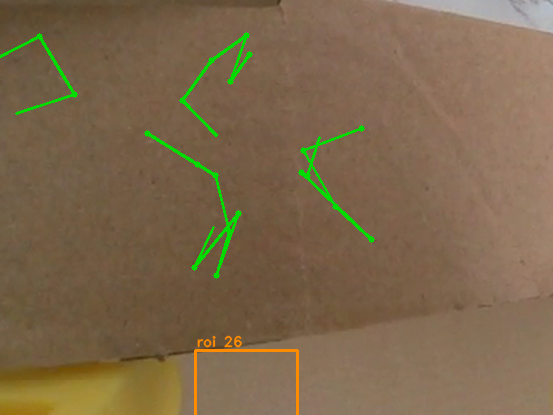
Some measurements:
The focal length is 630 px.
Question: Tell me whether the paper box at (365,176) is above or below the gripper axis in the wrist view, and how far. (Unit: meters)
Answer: up 0.027

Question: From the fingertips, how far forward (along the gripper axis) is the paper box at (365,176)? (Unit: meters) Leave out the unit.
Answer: 0.012

